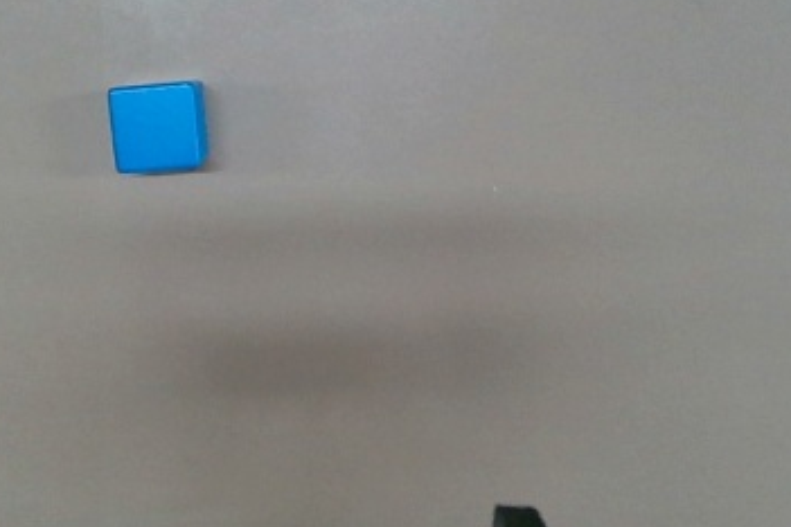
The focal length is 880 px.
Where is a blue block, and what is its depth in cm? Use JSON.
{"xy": [156, 122], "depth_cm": 50.2}
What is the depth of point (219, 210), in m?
0.559
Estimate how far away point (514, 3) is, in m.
0.537
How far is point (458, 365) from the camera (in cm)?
57.6
